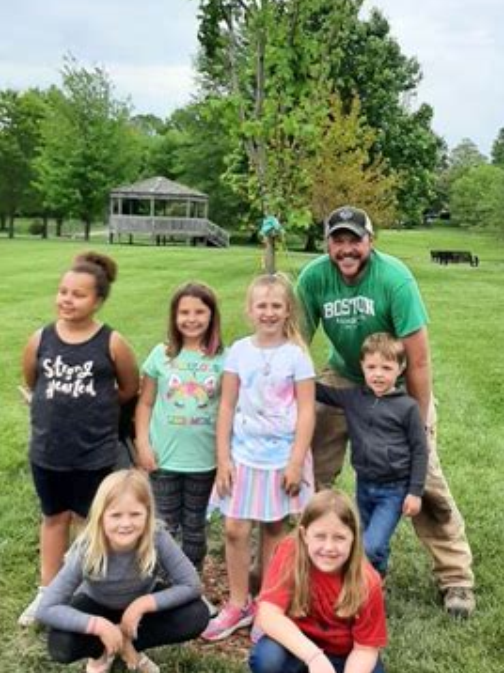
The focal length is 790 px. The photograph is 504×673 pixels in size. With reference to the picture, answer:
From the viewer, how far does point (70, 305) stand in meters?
3.48

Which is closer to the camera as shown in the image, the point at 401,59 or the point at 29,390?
the point at 29,390

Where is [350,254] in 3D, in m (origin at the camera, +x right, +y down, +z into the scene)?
(0.43, -0.36, 3.43)

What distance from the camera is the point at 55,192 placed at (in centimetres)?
4539

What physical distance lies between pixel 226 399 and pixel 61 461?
755mm

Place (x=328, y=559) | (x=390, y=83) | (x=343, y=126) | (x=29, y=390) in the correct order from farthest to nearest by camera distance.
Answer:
(x=390, y=83) > (x=343, y=126) > (x=29, y=390) > (x=328, y=559)

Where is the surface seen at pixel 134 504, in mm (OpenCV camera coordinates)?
(-450, 647, 3184)

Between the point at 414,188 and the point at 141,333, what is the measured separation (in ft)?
76.7

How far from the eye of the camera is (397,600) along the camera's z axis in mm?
3893

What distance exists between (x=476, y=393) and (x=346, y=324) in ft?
16.7

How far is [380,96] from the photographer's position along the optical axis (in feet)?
100

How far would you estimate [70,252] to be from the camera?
3139 cm

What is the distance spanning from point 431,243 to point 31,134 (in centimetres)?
2709

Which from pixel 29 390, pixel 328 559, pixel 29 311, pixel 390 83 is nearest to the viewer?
pixel 328 559

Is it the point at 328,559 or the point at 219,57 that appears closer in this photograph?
the point at 328,559

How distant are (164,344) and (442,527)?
162 centimetres

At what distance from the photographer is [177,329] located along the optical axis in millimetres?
3741

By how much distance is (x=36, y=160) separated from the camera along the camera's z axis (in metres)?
46.5

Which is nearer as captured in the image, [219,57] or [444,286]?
[219,57]

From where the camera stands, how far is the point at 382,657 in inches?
131

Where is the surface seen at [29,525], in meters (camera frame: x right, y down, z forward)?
(-1.30, 1.10, 4.90)

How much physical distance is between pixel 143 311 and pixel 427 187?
2179 cm

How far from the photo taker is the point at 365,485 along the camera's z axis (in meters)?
3.65
